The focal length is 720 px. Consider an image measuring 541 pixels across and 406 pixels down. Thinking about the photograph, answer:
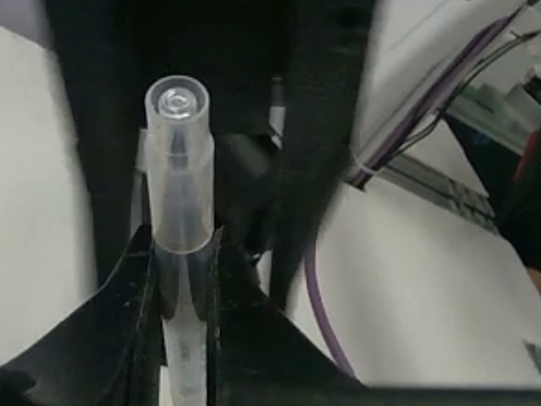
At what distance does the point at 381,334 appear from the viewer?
0.699 meters

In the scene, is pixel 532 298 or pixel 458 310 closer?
pixel 458 310

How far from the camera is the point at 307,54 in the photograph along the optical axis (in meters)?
0.155

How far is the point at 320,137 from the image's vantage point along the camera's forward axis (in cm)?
16.0

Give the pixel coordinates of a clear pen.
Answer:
[176,170]

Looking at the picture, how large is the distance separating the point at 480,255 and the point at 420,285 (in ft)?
0.672

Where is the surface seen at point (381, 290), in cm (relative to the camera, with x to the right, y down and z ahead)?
(11.3, 8.9, 75.8)

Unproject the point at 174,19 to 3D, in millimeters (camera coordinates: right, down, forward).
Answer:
(-23, -45, 171)

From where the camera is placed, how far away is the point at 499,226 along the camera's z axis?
3.709 ft

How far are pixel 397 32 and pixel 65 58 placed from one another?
348 millimetres

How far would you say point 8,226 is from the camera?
49.6cm

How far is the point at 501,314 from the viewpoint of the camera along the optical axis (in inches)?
35.31

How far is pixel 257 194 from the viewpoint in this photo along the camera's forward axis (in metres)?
0.473

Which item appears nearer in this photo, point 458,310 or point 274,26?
point 274,26

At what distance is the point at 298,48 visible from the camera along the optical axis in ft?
0.509

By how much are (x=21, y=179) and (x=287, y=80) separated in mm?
426

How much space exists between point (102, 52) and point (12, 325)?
0.327m

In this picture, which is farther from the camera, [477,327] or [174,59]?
[477,327]
